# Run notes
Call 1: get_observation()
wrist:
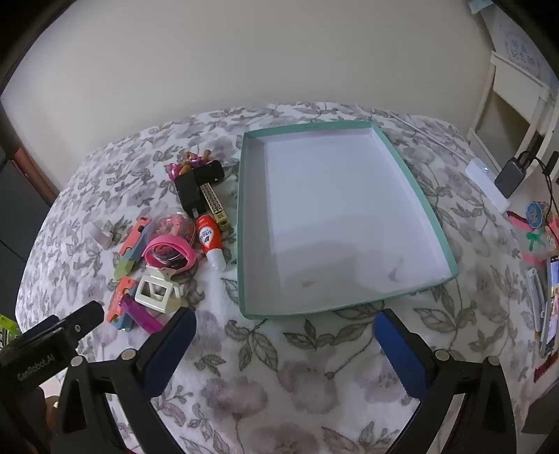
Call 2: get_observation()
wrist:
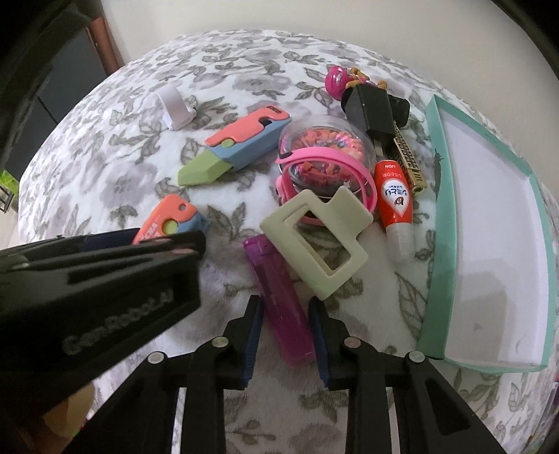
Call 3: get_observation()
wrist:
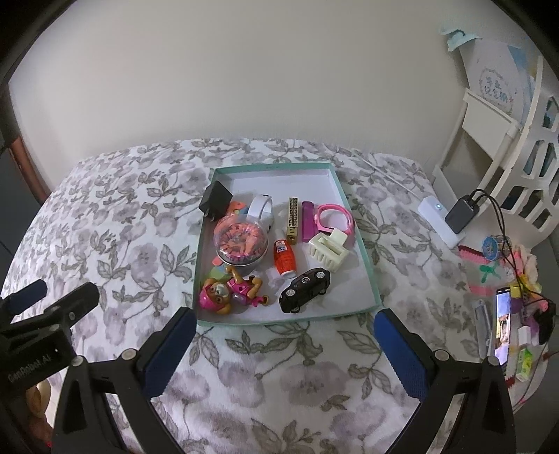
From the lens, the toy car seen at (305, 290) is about 24.7 centimeters away.
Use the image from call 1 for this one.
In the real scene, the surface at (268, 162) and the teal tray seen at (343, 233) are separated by 16.3 centimeters, point to point.
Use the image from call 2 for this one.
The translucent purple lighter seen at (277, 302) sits 11.6 centimeters from the camera.
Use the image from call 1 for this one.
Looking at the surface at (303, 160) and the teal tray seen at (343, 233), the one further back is the surface at (303, 160).
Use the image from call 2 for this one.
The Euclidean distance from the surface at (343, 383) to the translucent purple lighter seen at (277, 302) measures 6.0 centimeters.
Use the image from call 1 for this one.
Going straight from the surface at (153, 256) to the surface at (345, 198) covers 25.1 centimeters.
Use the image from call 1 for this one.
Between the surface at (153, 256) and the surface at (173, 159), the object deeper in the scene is the surface at (173, 159).
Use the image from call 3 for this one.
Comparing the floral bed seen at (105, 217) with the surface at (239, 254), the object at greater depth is the floral bed seen at (105, 217).
